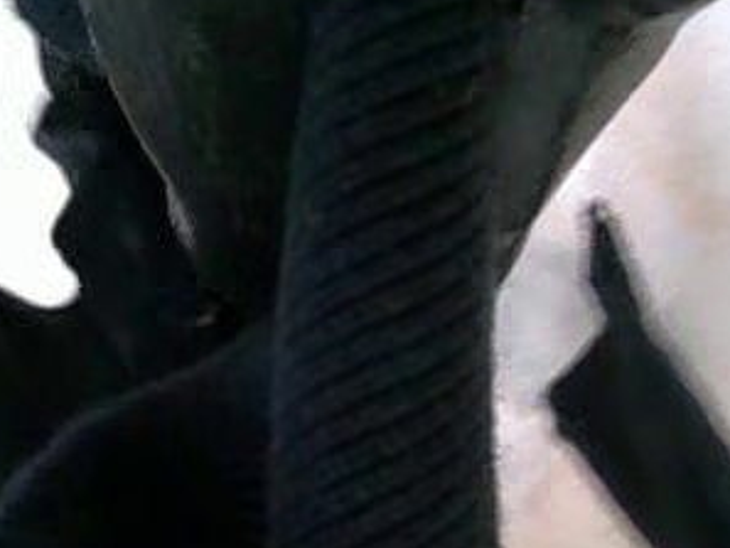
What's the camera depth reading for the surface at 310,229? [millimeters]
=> The camera is 57 mm from the surface at 310,229.
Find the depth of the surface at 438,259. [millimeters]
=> It's 56 mm away.
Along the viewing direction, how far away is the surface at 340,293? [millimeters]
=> The depth is 56 mm.
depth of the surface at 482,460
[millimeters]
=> Close to 59 mm.
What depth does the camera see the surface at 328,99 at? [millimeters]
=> It's 58 mm away.
